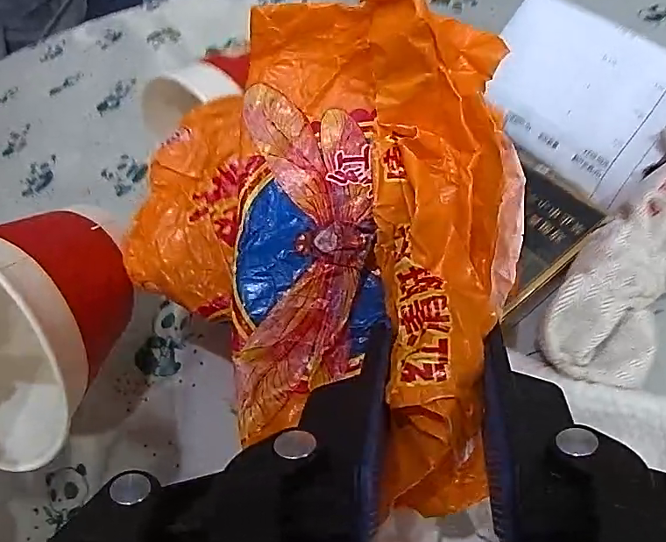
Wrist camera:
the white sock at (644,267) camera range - 15cm
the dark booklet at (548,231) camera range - 19cm
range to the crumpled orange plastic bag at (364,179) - 13cm
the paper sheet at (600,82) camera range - 21cm
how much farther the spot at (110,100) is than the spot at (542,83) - 13cm
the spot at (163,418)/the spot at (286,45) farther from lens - the spot at (163,418)
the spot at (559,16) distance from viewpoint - 22cm
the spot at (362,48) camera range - 14cm
